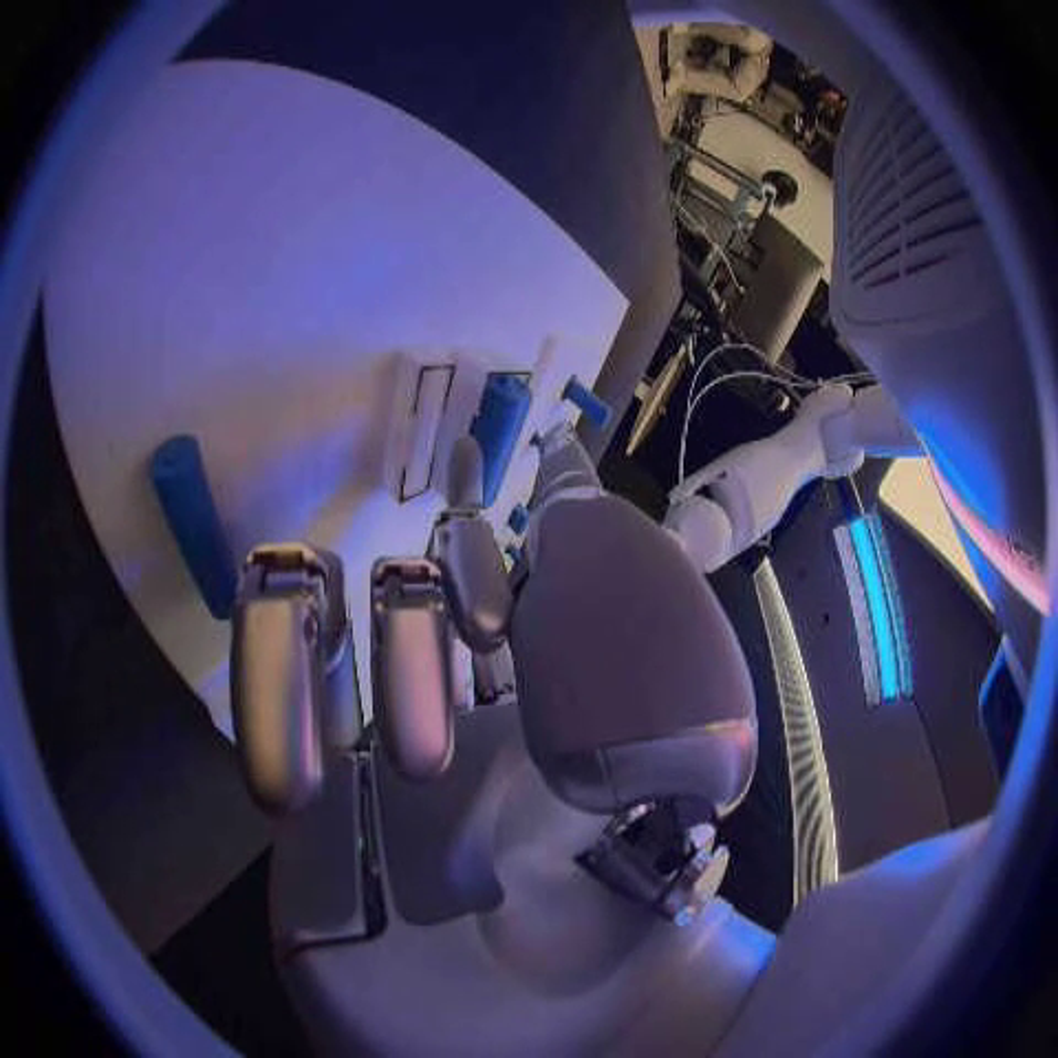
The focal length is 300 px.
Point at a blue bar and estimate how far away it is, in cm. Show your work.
Location: (499, 430)
Opposite edges: (470, 427), (515, 443)
Apparent size = √((515 - 470)² + (443 - 427)²) = 48 px
Real size ≈ 2.4 cm
Distance = focal length × real size / apparent size = 300 × 2.4 / 48 = 15.0 cm
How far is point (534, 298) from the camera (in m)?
0.146
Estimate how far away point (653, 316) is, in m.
0.401
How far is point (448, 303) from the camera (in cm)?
10.4
